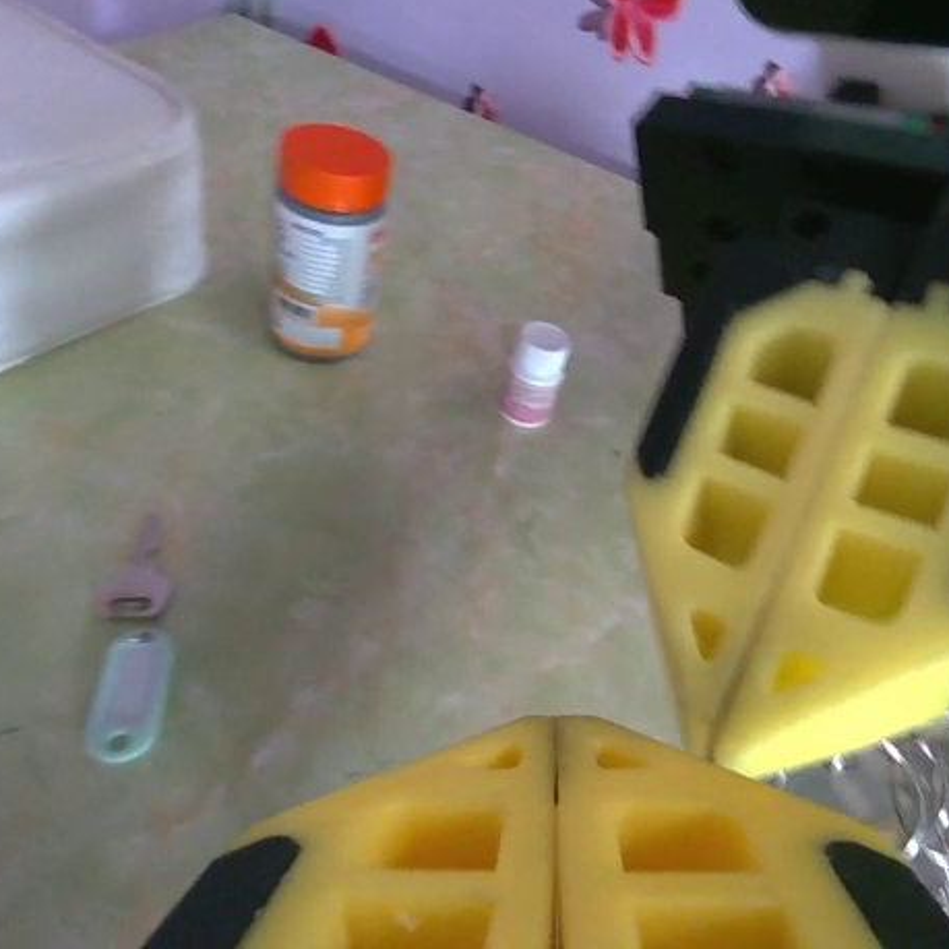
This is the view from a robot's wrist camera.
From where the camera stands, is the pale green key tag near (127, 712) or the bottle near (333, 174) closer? The pale green key tag
